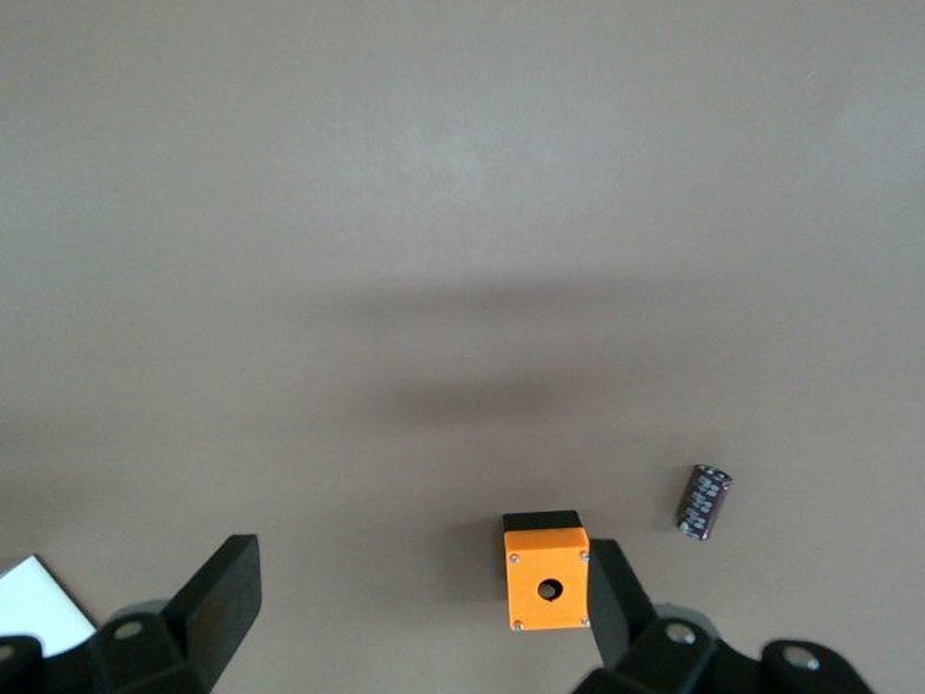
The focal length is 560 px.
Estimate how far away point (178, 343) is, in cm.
49.4
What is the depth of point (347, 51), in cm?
44.1
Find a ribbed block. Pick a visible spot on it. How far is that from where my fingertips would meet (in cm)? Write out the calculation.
Where the fingertips would meet: pixel (429, 552), depth ≈ 16.4 cm
Ribbed block: pixel (704, 502), depth ≈ 50.4 cm
Ahead = object depth − fingertip depth = 50.4 − 16.4 = 34.0 cm
Right of the fingertips ≈ 22.7 cm
Down from the fingertips ≈ 7.9 cm
Total distance = √(ahead² + right² + down²) = √(34.0² + 22.7² + 7.9²) = 41.6 cm
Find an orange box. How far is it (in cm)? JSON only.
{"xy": [547, 580], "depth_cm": 49.0}
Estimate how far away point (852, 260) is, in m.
0.474
